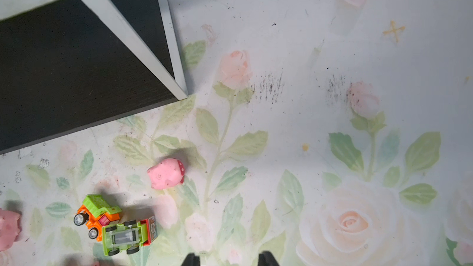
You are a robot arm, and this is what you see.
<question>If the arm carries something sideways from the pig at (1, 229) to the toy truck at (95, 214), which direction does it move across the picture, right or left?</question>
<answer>right</answer>
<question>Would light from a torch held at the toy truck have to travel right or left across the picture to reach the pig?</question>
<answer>left</answer>
